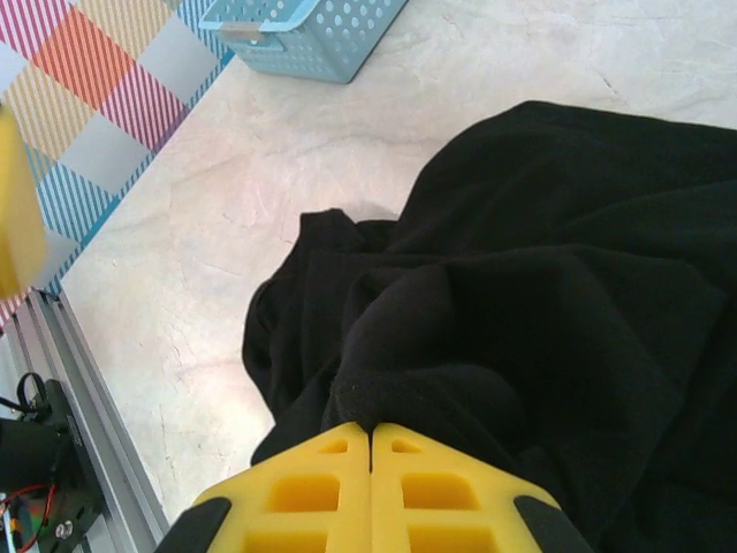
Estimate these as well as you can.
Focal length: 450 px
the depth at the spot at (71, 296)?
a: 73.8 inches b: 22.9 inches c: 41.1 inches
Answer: b
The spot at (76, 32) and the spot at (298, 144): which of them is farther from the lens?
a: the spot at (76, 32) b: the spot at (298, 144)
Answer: a
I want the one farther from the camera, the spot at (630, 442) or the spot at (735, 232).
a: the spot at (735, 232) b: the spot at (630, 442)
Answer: a
